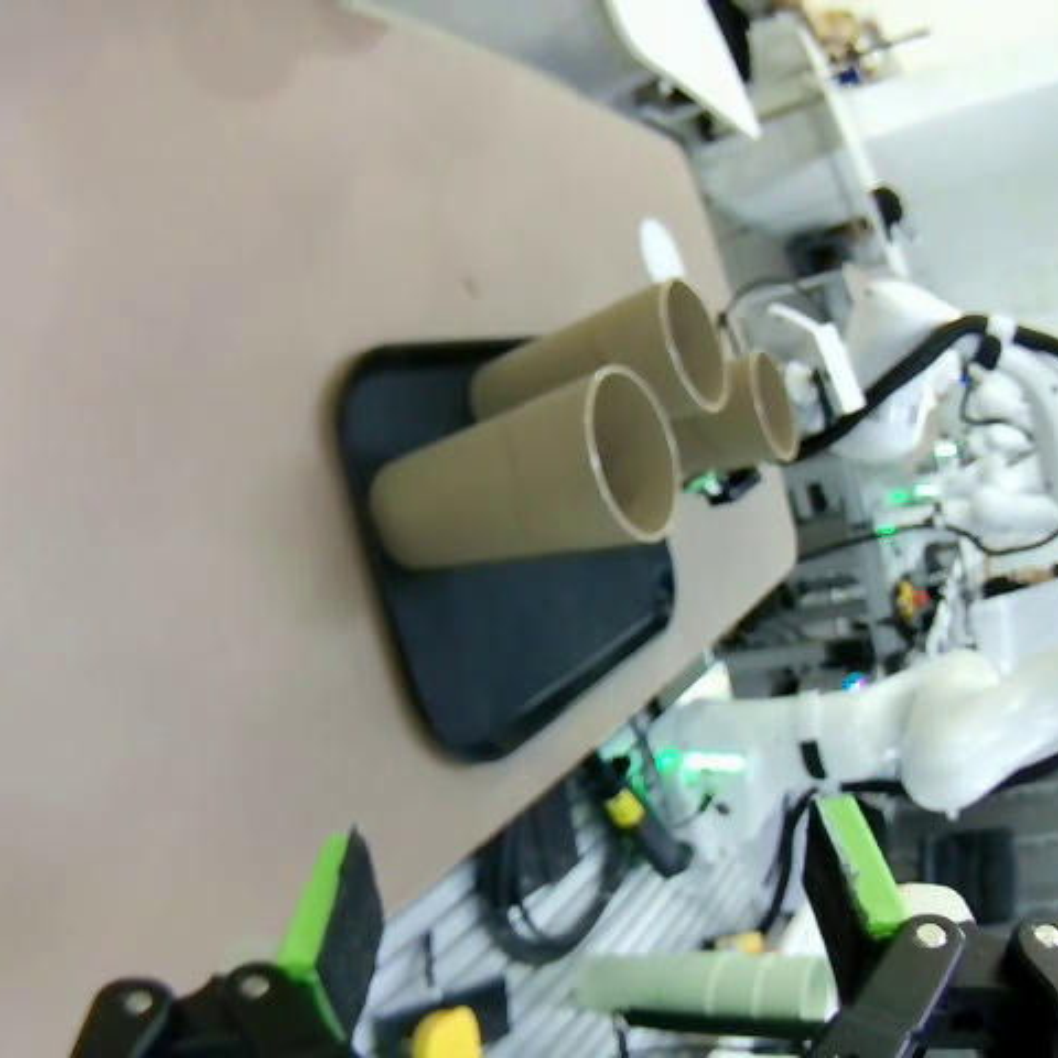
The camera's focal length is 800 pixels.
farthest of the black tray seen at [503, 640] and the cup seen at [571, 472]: the black tray
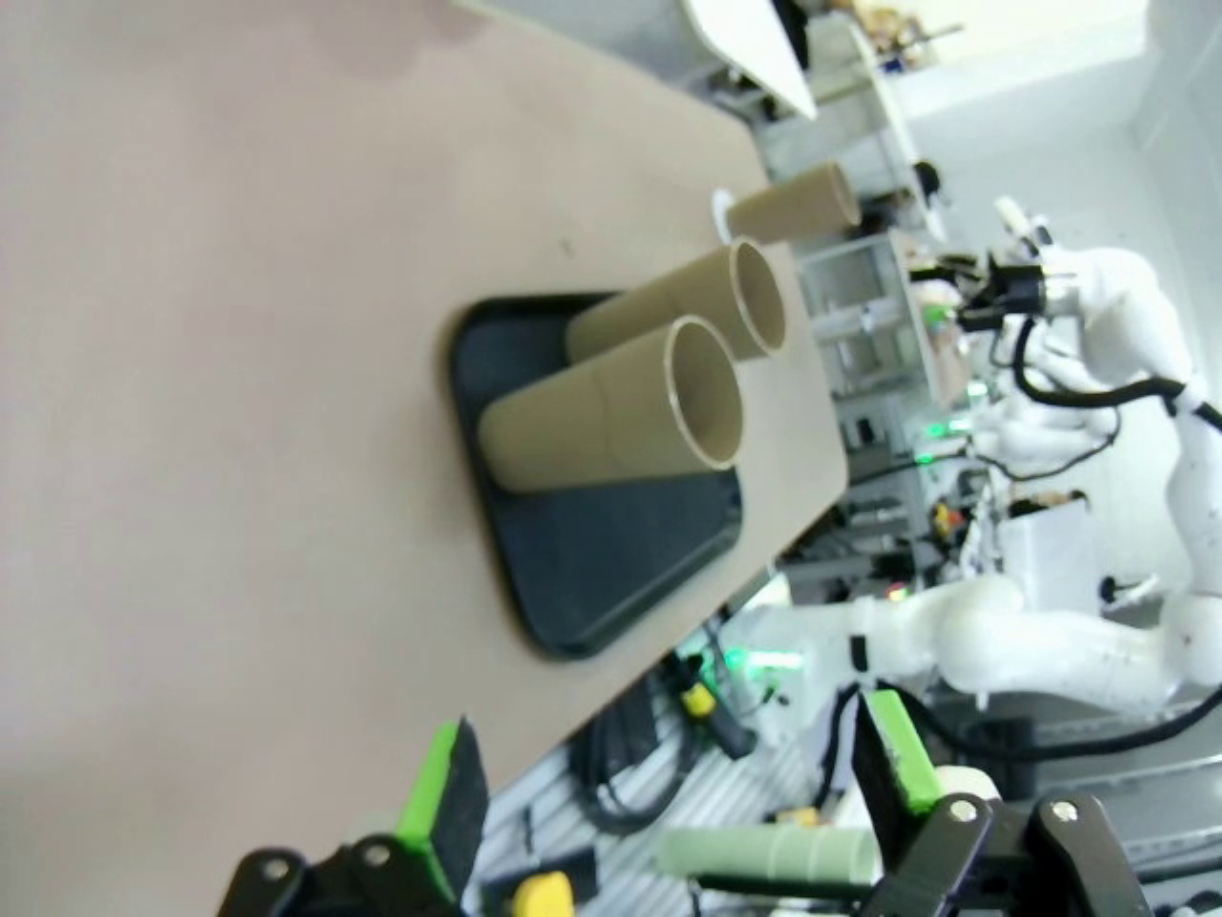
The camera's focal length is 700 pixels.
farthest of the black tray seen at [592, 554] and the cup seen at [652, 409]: the black tray
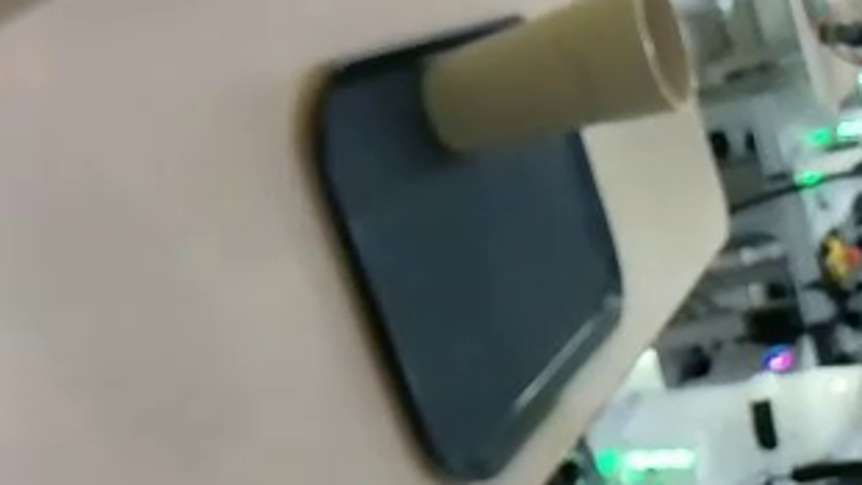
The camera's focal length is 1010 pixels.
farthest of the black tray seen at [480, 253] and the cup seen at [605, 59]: the black tray
